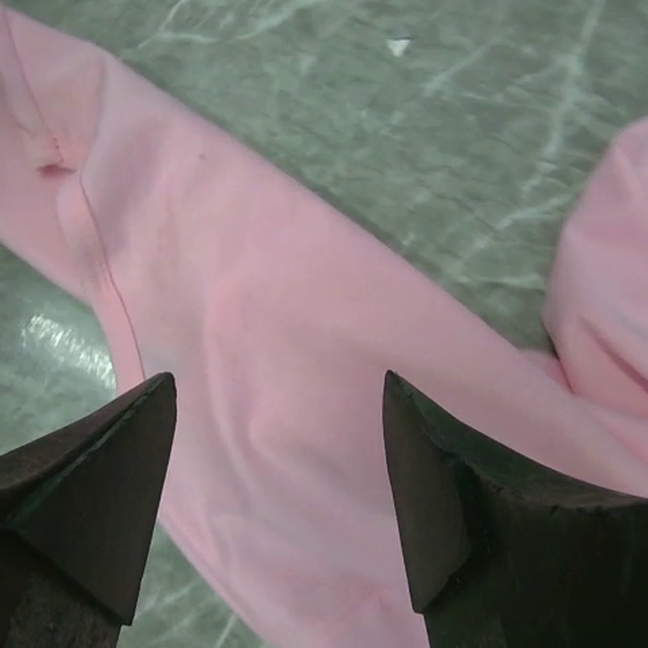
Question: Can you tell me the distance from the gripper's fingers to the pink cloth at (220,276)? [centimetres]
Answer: The distance from the fingertips to the pink cloth is 10.7 cm.

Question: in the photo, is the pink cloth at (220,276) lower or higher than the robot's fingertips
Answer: The pink cloth at (220,276) is higher in the photo.

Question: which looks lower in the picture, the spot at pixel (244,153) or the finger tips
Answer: In the picture, the finger tips appear lower than the spot at pixel (244,153).

